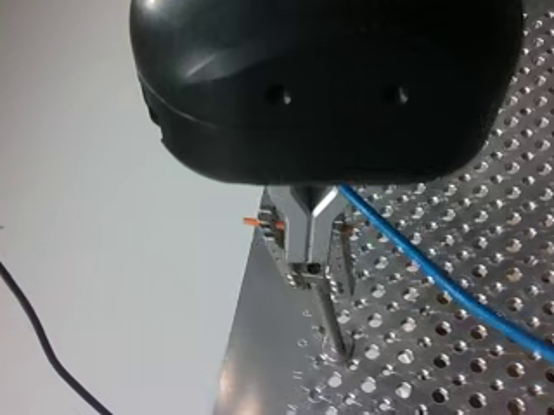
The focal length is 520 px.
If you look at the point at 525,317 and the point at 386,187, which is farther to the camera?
the point at 386,187

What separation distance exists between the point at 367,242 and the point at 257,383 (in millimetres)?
118

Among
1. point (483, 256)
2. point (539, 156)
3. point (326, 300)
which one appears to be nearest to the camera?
point (326, 300)

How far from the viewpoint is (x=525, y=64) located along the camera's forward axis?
1.345ft

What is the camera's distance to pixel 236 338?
1.119ft

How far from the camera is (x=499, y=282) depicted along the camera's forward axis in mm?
327

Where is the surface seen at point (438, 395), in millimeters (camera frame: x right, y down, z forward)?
(94, 109, 304)

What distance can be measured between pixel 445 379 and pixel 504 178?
0.145 metres

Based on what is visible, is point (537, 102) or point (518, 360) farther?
point (537, 102)

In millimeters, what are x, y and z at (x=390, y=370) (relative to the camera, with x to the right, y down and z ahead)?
(68, 98, 315)

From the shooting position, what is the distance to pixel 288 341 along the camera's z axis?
33.3 centimetres

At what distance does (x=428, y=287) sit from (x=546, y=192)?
0.104 meters

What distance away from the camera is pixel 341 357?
1.053 feet

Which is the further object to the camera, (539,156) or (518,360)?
(539,156)

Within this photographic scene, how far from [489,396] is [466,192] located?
135 mm

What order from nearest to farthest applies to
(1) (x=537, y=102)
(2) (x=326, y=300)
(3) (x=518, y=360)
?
(2) (x=326, y=300), (3) (x=518, y=360), (1) (x=537, y=102)

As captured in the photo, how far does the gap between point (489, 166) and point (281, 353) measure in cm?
19.2

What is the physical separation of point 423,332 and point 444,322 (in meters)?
0.014

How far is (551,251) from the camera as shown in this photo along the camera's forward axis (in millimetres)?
332

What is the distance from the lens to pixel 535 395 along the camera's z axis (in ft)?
0.963

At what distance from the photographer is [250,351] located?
335mm

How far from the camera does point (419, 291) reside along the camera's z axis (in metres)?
0.334

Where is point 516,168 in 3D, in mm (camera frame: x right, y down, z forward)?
(164, -27, 365)
